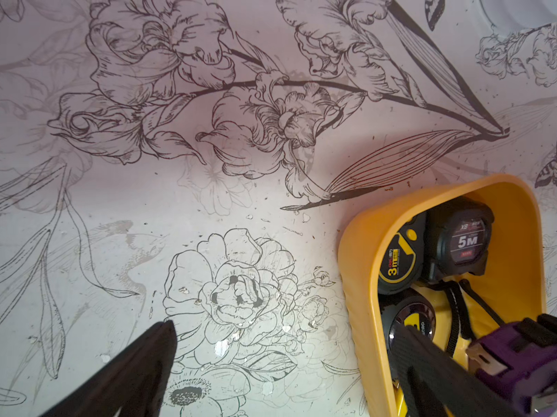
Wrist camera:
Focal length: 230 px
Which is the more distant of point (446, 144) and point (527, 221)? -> Point (446, 144)
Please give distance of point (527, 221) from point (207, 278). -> 26.1 centimetres
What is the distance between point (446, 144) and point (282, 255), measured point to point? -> 19.6 centimetres
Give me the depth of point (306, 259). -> 20.4 centimetres
